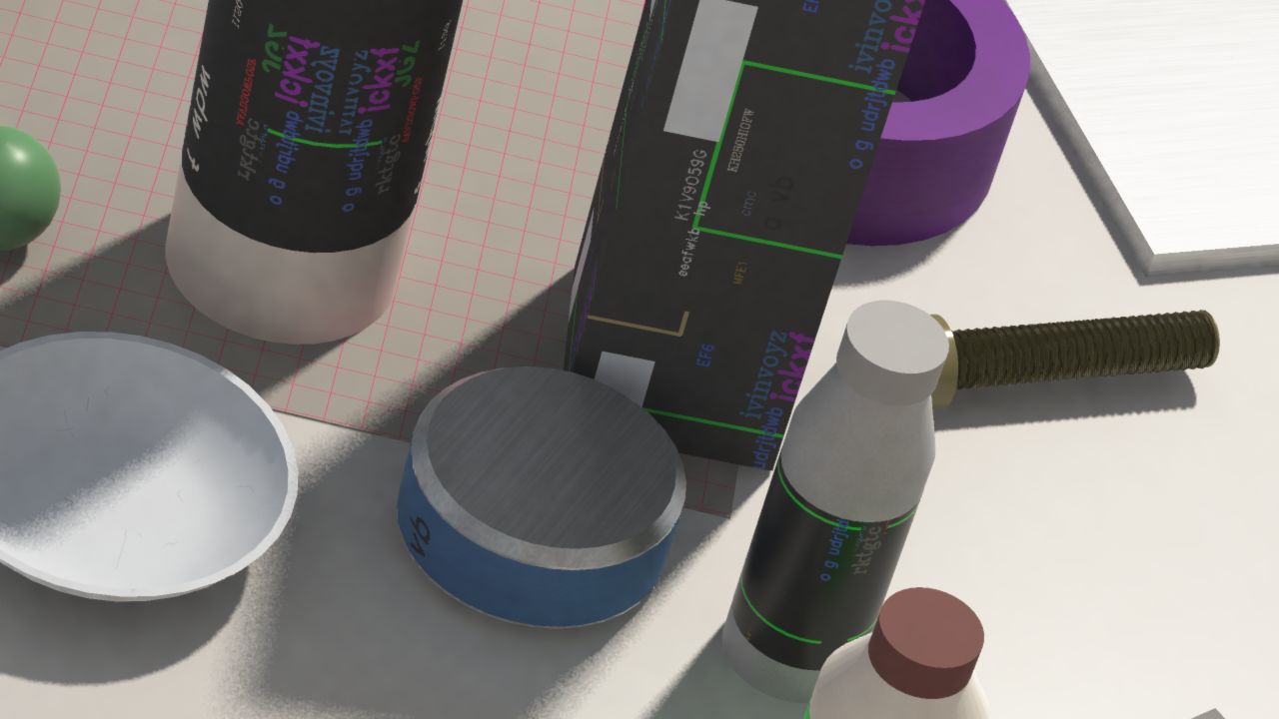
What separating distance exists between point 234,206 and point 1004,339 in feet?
0.85

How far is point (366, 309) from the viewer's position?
4.474 feet

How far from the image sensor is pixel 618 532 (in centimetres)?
127.8

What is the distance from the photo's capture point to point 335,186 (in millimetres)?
1314

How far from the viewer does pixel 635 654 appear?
4.244ft

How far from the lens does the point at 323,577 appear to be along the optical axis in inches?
50.78

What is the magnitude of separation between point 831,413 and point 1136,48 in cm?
37.8

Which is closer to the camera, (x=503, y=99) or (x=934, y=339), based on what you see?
(x=934, y=339)

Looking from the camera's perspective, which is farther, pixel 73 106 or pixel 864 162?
pixel 73 106

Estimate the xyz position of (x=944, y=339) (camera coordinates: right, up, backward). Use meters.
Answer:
(0.087, 0.006, -1.222)

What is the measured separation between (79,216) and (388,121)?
5.25 inches

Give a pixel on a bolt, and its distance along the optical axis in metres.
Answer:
(1075, 351), 1.402 metres

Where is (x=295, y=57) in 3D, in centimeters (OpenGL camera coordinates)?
(-10.3, 9.0, -128.0)

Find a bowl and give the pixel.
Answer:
(135, 467)

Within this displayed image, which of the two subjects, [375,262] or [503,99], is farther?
[503,99]

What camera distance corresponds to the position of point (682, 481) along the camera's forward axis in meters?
1.30

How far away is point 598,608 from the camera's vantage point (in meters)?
1.29

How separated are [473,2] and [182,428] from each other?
25.5cm

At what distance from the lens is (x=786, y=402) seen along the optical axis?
1341 mm
